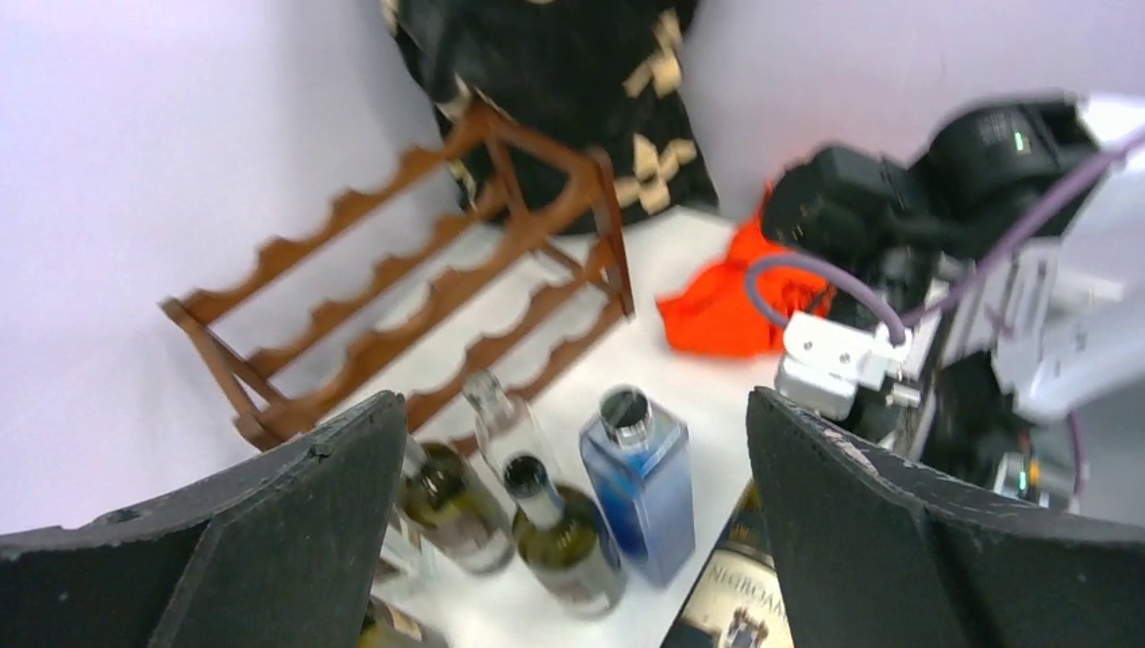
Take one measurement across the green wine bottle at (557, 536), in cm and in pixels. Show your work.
True size: about 6.8 cm
Edges: (525, 561), (596, 508)
Size in the image = sqrt((596 - 525)^2 + (561 - 508)^2) = 89 px
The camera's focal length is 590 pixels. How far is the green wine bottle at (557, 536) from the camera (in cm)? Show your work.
Distance = focal length * true size / size in the image = 590 * 6.8 / 89 = 45.1 cm
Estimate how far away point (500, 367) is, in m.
0.800
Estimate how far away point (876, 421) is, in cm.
35.3
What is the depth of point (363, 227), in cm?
83.5
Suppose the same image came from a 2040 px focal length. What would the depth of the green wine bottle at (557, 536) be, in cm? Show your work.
Distance = focal length * true size / size in the image = 2040 * 6.8 / 89 = 155.9 cm
